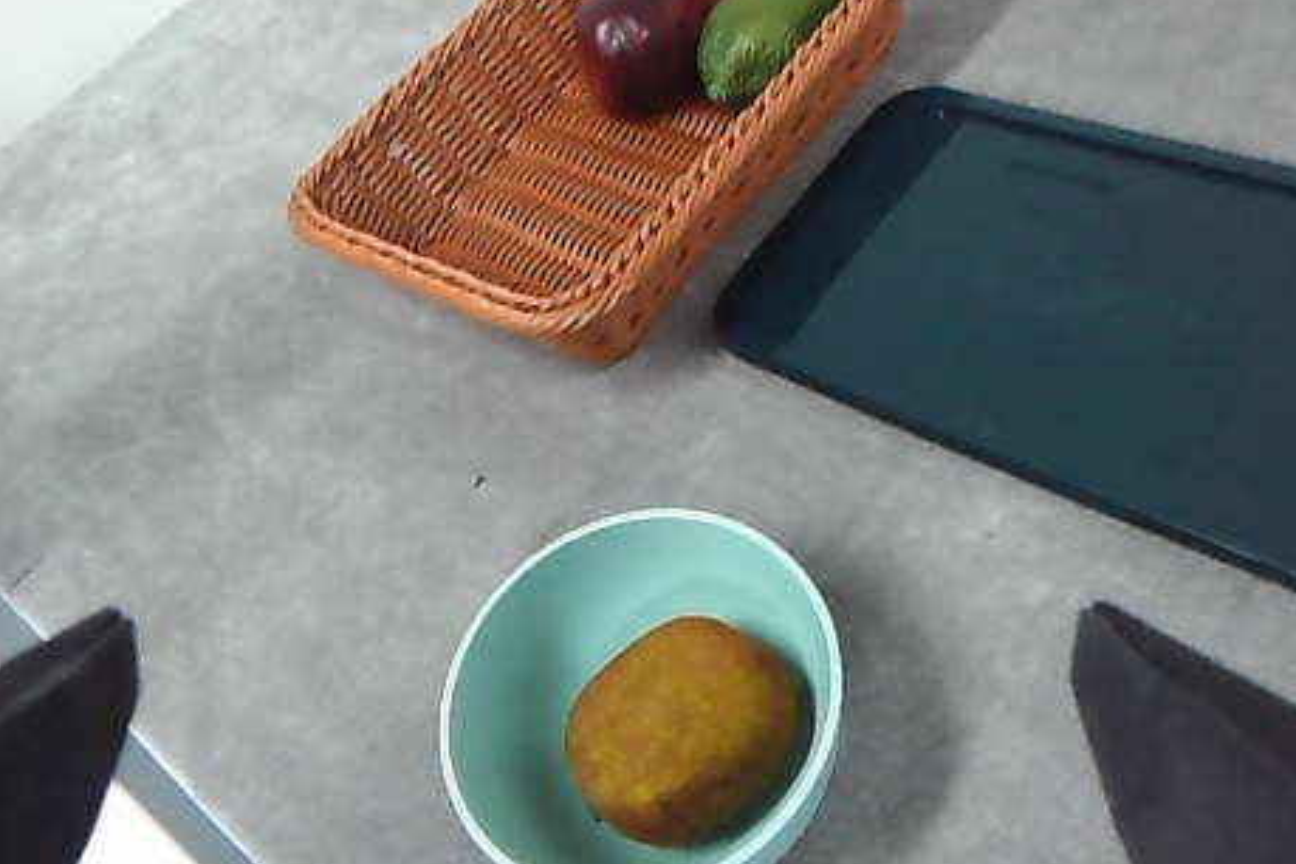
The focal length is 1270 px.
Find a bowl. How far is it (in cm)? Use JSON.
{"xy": [515, 792], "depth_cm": 37.9}
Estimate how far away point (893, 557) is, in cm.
43.0
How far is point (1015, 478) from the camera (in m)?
0.434
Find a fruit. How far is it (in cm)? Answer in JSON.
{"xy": [690, 729], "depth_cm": 36.3}
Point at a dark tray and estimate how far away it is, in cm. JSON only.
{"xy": [1144, 328], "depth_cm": 45.2}
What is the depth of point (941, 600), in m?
0.414
